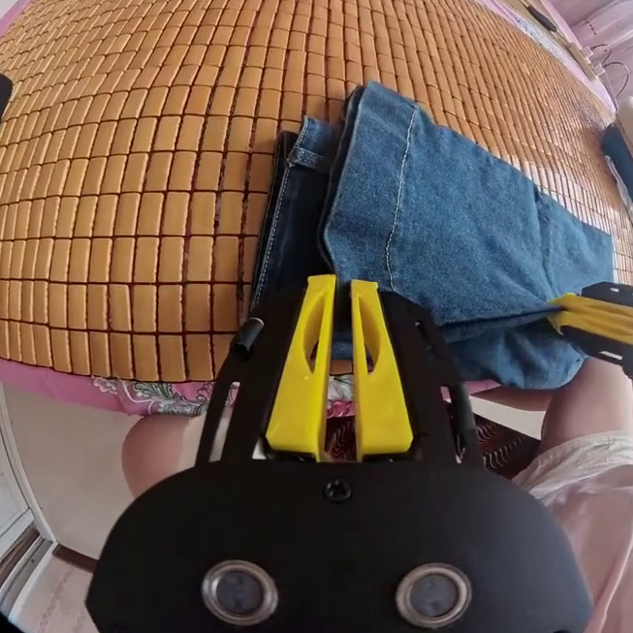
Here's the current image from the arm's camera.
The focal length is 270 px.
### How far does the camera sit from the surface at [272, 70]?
About 20.0cm.

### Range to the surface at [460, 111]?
About 25.4cm.

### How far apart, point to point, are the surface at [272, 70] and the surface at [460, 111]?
About 24.3cm.

